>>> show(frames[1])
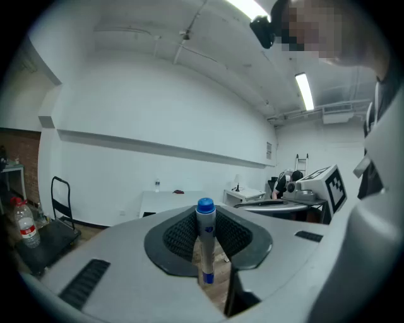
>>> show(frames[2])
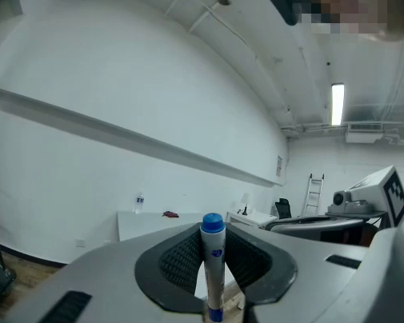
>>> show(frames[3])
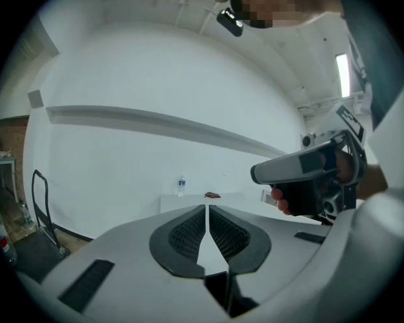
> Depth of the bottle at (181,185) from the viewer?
~0.86 m
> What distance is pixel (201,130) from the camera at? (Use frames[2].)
~1.18 m
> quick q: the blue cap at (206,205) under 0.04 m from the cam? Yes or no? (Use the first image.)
no
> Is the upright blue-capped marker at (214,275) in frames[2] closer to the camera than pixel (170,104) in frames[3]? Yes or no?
yes
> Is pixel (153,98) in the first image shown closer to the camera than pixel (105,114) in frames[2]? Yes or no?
no
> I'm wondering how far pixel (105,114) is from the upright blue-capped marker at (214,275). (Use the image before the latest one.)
~1.00 m
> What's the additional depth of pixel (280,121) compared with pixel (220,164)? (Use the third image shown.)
~0.27 m
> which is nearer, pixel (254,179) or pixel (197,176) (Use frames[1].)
pixel (197,176)
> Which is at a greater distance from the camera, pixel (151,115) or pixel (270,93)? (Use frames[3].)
pixel (270,93)
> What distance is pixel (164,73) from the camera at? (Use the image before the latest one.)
~0.93 m
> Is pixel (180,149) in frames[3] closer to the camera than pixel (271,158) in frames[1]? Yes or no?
yes
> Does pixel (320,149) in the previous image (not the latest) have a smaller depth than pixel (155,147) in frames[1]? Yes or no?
no
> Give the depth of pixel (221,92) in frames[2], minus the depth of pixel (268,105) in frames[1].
-0.41 m
